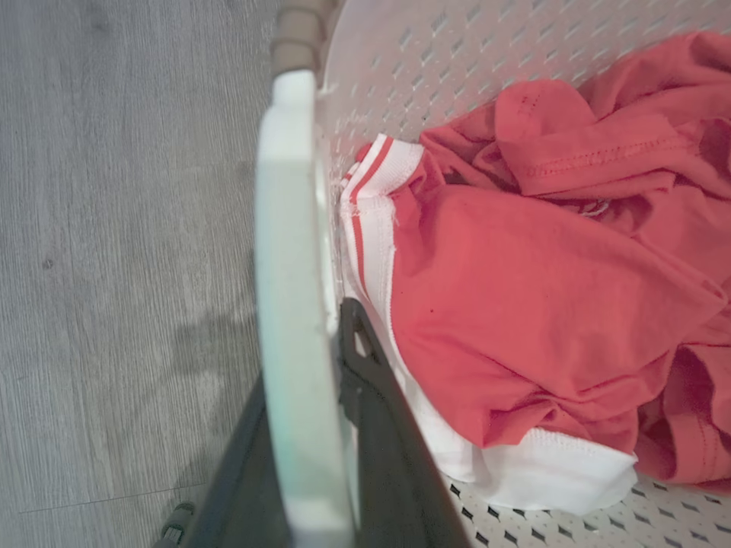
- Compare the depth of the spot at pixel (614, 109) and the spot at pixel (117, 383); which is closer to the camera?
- the spot at pixel (614, 109)
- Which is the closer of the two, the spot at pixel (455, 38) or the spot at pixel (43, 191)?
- the spot at pixel (455, 38)
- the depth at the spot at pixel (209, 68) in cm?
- 37.0 cm
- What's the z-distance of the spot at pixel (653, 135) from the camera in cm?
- 15.0 cm
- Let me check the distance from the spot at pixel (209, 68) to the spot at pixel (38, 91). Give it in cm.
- 17.4 cm
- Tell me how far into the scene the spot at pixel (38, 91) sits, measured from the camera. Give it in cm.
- 34.0 cm
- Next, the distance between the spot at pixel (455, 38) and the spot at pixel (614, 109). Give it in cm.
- 8.4 cm
